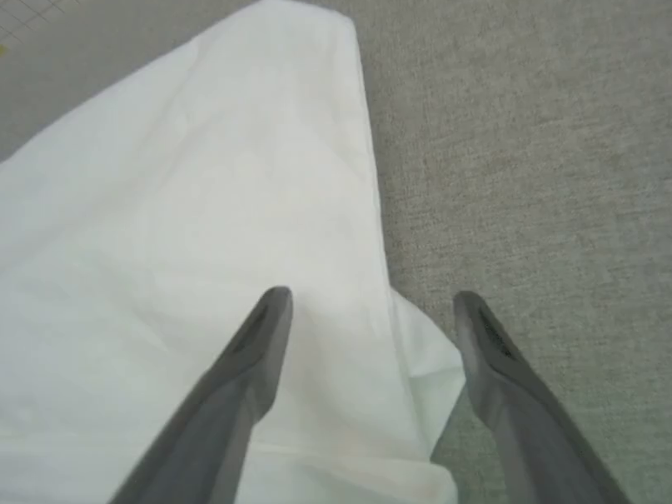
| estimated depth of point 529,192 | 12.5 cm. |
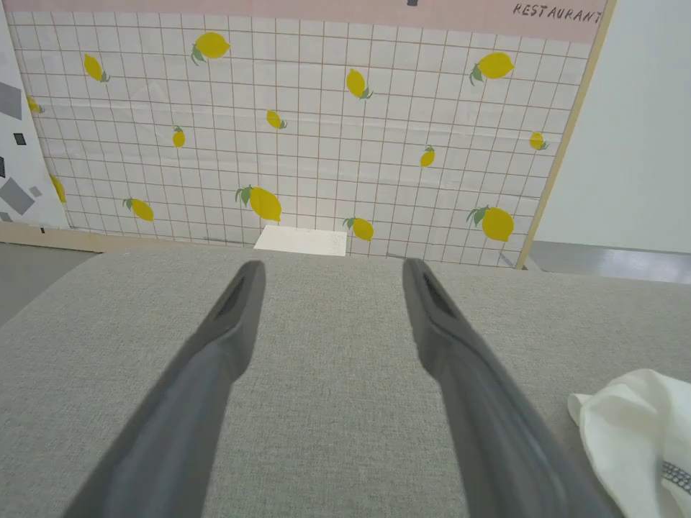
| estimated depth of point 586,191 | 106.8 cm. |
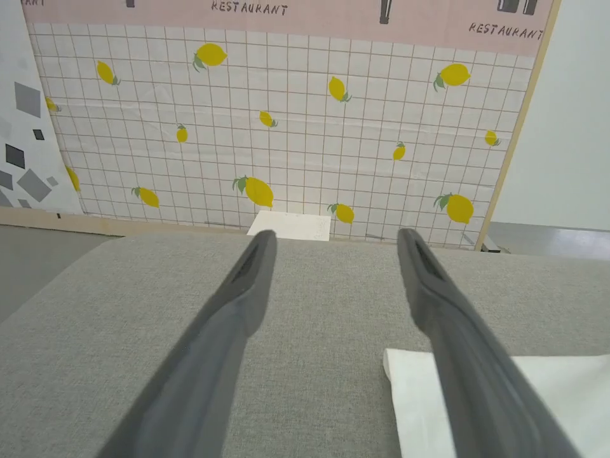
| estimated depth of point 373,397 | 22.8 cm. |
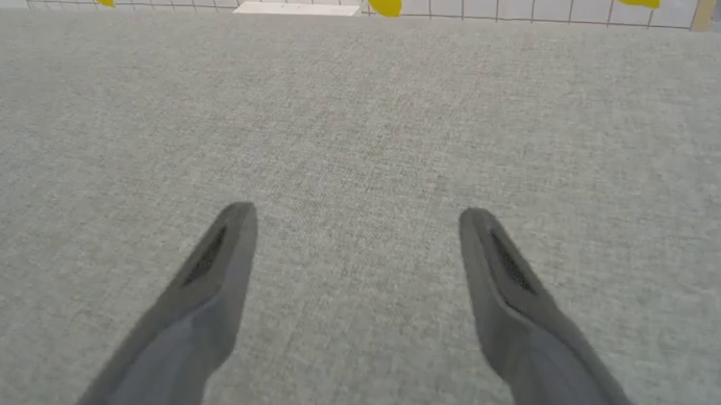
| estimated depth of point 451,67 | 21.1 cm. |
